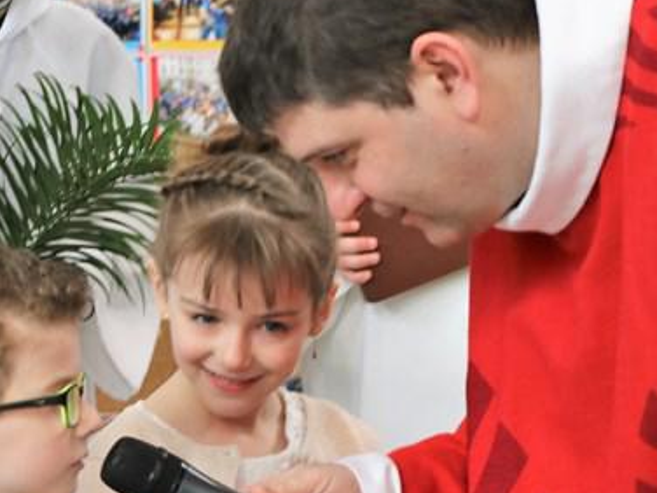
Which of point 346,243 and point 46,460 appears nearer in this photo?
point 46,460

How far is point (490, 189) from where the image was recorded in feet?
7.41

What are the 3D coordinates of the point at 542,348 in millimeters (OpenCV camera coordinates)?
(176, 84, 2496)

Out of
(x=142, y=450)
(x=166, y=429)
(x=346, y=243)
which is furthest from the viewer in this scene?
(x=346, y=243)

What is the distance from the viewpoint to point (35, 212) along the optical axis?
162 inches

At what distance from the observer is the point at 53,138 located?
4177mm

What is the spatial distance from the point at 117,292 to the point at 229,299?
1143 millimetres

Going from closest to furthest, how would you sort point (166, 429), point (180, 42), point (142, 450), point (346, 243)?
point (142, 450) → point (166, 429) → point (346, 243) → point (180, 42)

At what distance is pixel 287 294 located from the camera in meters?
3.36

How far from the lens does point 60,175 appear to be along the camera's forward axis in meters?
4.15

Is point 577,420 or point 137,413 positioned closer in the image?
point 577,420

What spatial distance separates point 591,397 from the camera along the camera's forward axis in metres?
2.41

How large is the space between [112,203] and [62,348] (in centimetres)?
114

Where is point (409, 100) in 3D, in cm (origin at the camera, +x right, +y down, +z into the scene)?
(6, -10, 218)

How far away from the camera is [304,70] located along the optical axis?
85.3 inches

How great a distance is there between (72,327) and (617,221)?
36.9 inches

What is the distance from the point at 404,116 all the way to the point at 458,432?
82 cm

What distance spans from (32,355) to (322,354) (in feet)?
3.98

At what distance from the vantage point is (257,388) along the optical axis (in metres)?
3.35

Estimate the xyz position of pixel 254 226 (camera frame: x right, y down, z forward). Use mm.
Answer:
(-82, -22, 3366)

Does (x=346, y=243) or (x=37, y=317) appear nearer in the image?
(x=37, y=317)

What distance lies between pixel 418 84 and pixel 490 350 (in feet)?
1.62

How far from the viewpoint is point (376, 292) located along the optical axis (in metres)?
4.09
